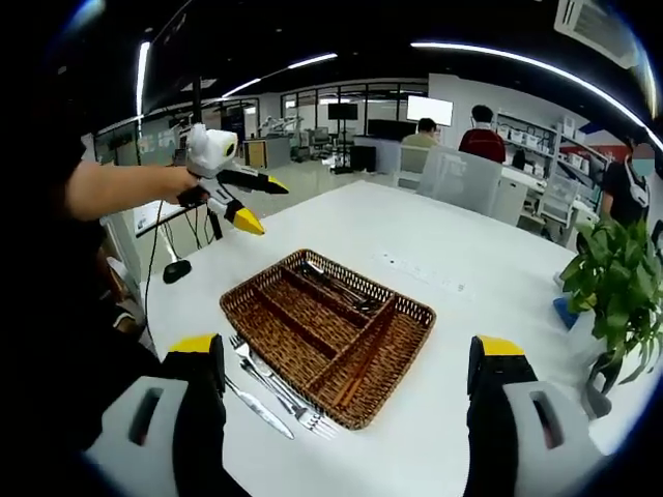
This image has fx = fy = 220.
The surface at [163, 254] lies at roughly 1848 millimeters from the camera.
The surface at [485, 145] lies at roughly 1609 millimeters from the camera.
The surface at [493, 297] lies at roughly 463 millimeters from the camera.
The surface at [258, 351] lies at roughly 312 millimeters from the camera.
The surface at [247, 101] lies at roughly 5356 millimeters from the camera.
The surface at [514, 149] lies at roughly 3392 millimeters from the camera.
